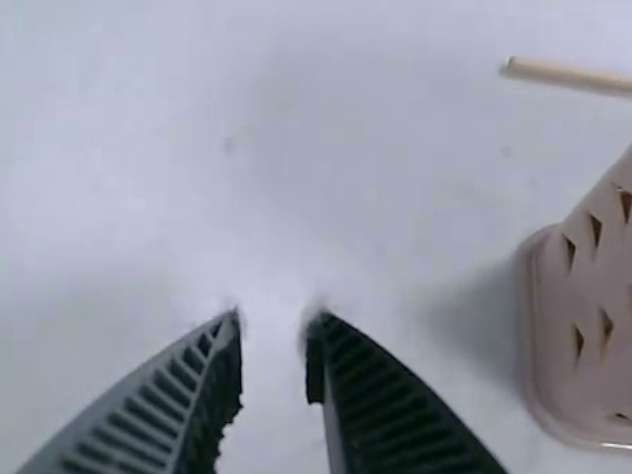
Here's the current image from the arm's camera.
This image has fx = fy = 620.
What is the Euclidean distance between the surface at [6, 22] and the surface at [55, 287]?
~4.2 inches

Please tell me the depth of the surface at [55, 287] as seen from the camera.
~7.8 inches

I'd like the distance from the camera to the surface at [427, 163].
~8.9 inches

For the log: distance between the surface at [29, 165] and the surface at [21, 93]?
~1.1 inches

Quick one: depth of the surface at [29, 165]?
~8.3 inches

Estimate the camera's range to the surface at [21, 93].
~8.5 inches

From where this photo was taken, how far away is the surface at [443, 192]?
~8.8 inches

